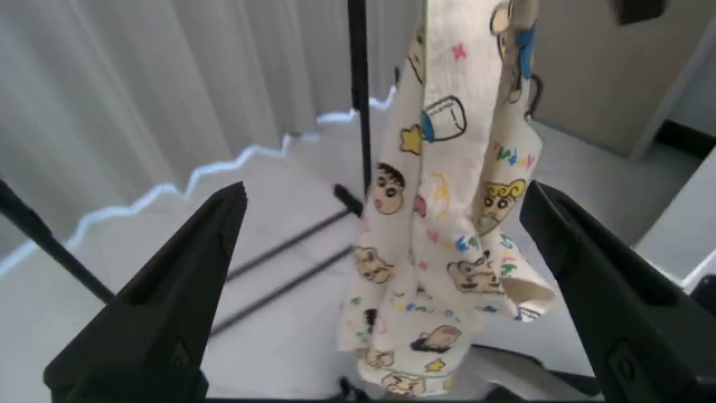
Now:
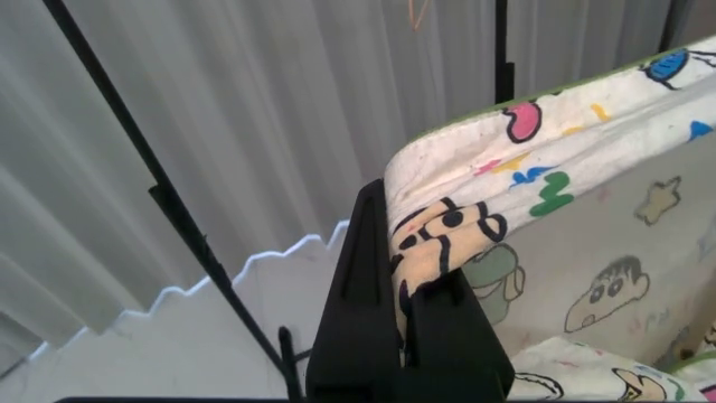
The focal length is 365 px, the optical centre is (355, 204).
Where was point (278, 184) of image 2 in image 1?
[110, 125]
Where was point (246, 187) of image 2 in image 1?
[65, 130]
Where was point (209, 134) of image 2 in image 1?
out of view
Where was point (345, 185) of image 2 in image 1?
[197, 126]
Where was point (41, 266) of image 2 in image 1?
out of view
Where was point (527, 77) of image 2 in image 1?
[377, 15]
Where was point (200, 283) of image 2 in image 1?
[14, 258]
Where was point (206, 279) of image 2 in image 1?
[23, 252]
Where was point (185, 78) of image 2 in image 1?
out of view
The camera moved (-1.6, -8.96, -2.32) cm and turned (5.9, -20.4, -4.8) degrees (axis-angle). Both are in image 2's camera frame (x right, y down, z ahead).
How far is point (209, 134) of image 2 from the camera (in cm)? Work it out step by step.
Match in image 1: out of view, so can't triangulate
Estimated depth ≈ 119.5 cm
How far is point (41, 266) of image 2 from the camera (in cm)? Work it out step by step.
Match in image 1: out of view, so can't triangulate
Estimated depth ≈ 122.7 cm
